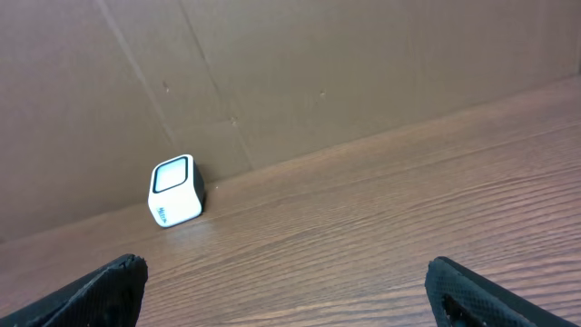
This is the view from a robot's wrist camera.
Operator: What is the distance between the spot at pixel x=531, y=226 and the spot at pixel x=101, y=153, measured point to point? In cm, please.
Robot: Around 78 cm
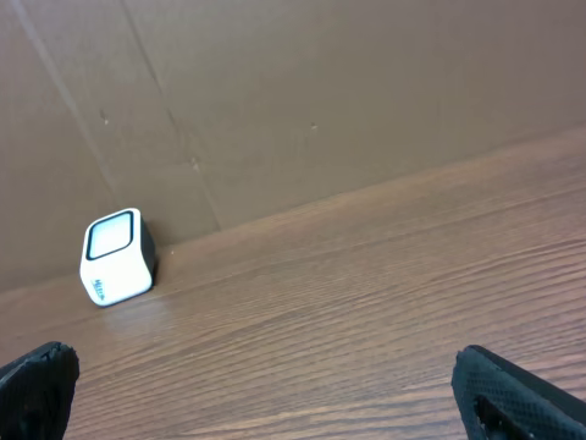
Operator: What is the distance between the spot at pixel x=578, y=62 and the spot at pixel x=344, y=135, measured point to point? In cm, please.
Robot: Around 32 cm
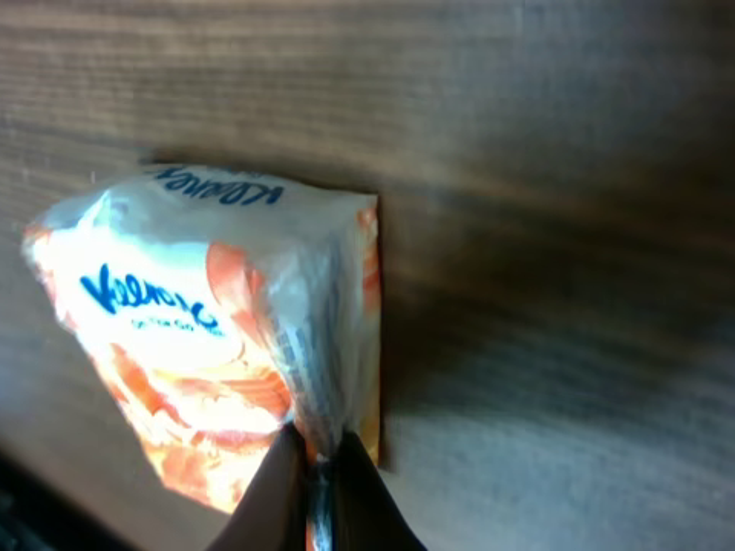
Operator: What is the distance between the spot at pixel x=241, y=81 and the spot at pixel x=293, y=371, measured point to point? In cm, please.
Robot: Around 4 cm
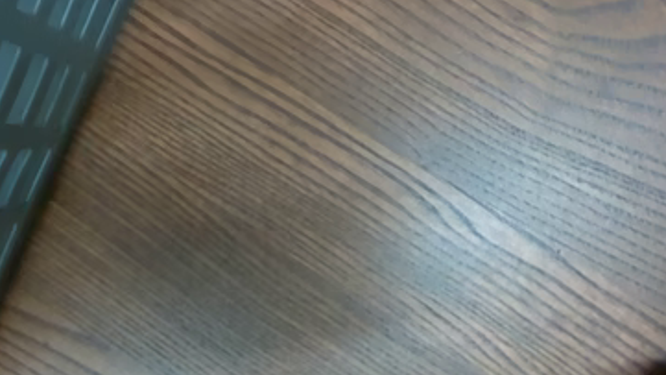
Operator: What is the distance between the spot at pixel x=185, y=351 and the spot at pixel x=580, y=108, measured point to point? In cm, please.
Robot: Around 23 cm
